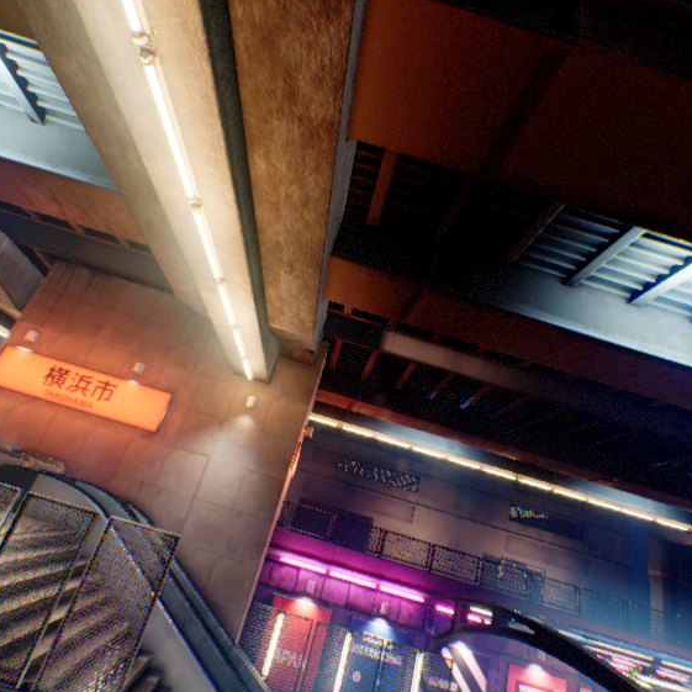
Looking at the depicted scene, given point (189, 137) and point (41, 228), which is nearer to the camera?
point (189, 137)

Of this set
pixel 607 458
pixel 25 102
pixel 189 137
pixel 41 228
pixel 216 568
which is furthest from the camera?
pixel 607 458

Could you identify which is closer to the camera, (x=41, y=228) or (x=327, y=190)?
(x=327, y=190)

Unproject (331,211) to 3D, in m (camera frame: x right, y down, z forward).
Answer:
(-0.28, -2.47, 7.43)

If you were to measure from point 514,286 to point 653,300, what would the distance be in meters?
3.75

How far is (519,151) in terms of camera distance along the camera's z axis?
20.1 ft

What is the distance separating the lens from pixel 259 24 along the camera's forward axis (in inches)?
185

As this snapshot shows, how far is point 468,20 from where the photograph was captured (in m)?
4.87

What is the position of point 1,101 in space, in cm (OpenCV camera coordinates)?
(-875, -617, 1021)

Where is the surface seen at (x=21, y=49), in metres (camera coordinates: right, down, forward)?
(-7.05, -6.39, 8.78)

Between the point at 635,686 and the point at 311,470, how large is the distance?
1324 inches

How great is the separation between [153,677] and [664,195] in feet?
43.7

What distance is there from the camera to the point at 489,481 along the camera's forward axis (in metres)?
40.6

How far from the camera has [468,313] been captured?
1037cm

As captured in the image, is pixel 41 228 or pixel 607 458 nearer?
pixel 41 228

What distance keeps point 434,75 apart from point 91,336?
15.9 m

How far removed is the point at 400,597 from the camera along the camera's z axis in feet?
57.2

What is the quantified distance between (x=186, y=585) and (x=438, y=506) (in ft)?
102

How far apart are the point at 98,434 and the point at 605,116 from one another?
667 inches

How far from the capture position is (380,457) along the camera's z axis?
40.2 metres

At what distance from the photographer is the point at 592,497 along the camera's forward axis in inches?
1006

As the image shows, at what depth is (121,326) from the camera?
641 inches

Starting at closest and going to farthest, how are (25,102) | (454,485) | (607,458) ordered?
(25,102) < (607,458) < (454,485)
